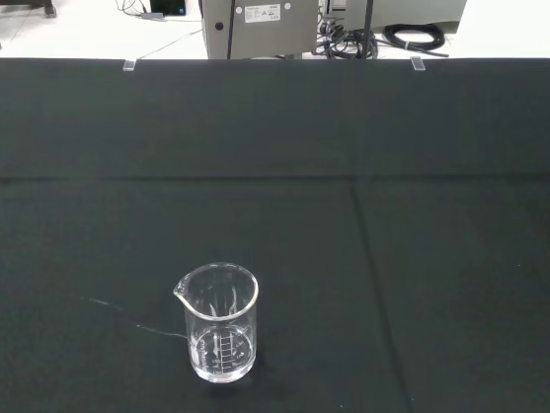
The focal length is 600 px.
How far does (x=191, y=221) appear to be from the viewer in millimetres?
734

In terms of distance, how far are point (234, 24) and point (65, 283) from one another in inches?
65.34

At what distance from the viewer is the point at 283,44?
223.8 centimetres

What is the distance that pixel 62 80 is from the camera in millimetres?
984

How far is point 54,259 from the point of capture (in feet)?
2.239

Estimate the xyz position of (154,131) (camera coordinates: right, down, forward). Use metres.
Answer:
(-0.176, -0.109, 0.879)

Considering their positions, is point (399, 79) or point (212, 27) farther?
point (212, 27)

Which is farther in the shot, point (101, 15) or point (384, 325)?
point (101, 15)

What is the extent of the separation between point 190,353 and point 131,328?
7.6 centimetres

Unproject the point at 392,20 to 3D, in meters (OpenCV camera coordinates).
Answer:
(0.502, -0.798, 2.590)

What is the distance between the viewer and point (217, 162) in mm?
826

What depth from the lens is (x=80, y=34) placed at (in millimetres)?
2697

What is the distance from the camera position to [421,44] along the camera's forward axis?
8.687 ft

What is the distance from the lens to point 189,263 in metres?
0.682

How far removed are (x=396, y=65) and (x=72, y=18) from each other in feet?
7.233

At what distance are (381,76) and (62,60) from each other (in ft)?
1.782

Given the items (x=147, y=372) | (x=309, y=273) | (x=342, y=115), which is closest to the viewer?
(x=147, y=372)
